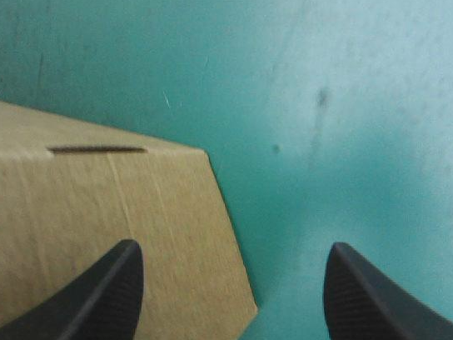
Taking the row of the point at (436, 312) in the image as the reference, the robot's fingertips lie above it.
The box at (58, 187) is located 6.1 centimeters from the end effector's fingertips.
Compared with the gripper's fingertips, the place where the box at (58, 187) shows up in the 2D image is higher.
